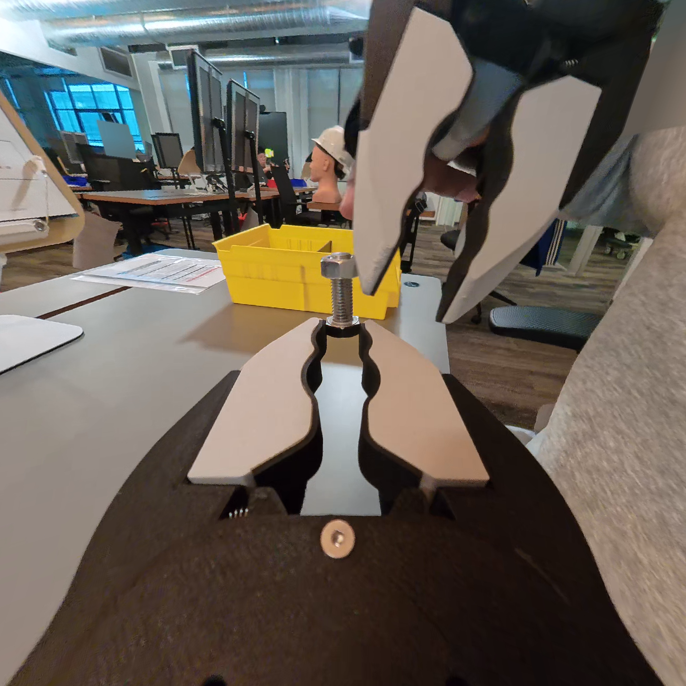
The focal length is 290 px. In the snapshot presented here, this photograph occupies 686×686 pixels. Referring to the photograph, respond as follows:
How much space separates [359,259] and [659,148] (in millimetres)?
292

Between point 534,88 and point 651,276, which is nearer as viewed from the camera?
point 534,88

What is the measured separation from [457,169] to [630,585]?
0.245 metres

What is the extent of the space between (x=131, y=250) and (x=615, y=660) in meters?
2.901

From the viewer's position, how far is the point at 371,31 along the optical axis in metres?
0.095

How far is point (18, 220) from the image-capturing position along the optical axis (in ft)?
0.989

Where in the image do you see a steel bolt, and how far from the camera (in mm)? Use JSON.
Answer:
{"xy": [341, 296], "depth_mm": 125}

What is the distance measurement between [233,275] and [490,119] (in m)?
0.419

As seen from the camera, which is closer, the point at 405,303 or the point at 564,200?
the point at 564,200

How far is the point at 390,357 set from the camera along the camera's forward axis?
3.94 inches

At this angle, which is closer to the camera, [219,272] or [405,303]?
[405,303]

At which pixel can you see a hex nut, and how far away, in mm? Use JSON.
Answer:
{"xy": [338, 264], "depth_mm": 115}

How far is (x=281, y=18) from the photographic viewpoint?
409.6 centimetres

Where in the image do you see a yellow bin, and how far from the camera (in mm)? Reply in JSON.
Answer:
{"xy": [282, 274], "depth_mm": 451}

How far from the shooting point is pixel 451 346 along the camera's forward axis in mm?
1873

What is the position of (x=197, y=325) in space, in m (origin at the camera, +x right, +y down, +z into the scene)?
(-0.218, -0.026, 0.431)

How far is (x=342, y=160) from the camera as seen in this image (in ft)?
5.338

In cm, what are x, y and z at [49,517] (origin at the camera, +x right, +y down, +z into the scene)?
(-19.3, 11.5, 18.9)

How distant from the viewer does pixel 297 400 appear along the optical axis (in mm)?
83

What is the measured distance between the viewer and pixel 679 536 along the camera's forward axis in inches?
6.15
